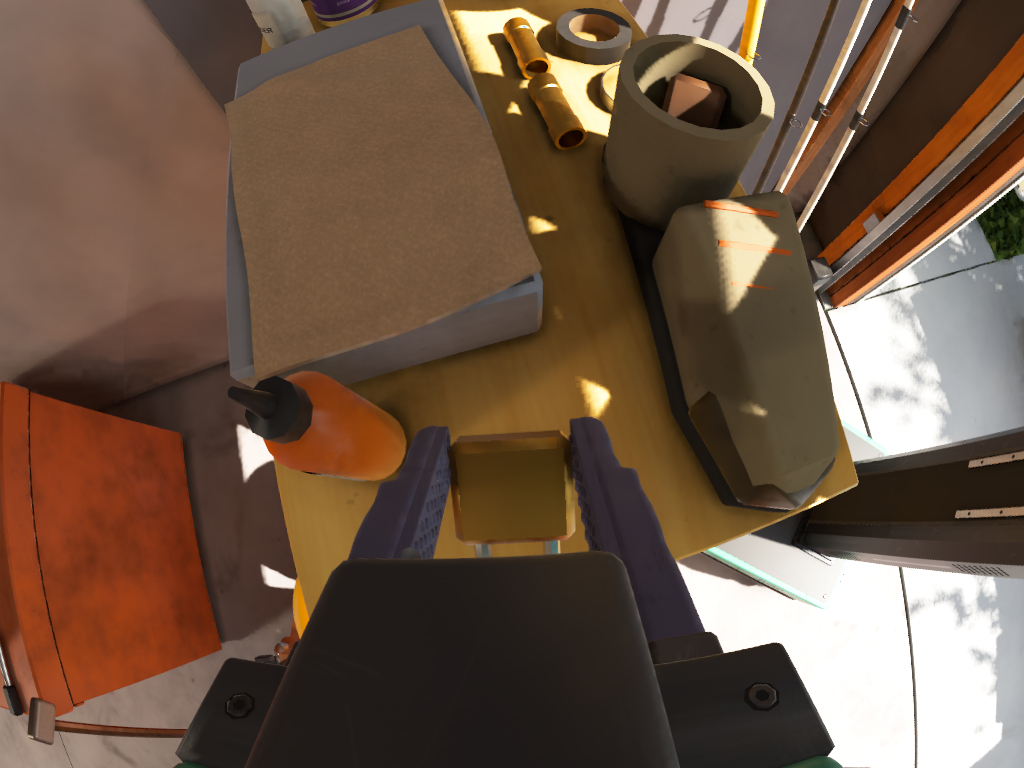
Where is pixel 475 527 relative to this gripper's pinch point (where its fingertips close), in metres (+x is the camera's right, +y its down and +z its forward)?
(-0.011, 0.026, -0.011)

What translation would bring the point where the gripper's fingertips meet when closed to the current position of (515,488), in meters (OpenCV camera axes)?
(0.002, 0.013, -0.013)

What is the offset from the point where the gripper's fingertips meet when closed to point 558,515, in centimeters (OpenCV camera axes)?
(1.6, 2.2, -1.2)

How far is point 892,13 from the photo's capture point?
0.514m

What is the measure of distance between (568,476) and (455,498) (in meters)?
0.037

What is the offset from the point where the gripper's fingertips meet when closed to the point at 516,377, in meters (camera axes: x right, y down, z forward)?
(0.003, -0.024, 0.122)

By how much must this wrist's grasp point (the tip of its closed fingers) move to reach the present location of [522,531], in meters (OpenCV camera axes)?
(0.004, 0.028, -0.011)

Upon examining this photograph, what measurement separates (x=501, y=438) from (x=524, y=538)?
3.4 cm

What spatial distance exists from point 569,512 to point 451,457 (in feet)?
0.139

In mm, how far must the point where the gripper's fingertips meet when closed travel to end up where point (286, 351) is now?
129

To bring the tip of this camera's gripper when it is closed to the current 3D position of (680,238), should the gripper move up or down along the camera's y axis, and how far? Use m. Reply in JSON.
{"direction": "up", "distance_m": 0.091}

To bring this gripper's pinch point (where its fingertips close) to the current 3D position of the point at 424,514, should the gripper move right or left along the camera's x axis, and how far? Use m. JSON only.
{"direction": "left", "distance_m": 0.021}

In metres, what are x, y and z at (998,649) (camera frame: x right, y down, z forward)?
(1.694, 0.925, 0.933)

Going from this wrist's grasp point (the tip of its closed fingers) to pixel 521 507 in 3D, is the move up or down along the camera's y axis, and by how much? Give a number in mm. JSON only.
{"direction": "down", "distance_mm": 19}

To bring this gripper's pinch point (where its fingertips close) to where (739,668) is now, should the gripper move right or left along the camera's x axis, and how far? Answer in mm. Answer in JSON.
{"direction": "right", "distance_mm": 30}

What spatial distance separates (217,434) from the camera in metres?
1.242

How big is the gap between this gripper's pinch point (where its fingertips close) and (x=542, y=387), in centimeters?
12.2

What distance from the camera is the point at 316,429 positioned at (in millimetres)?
178

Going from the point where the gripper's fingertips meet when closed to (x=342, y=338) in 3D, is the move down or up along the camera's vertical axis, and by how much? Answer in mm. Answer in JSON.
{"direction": "up", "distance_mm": 42}

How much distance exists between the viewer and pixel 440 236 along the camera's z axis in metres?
0.235
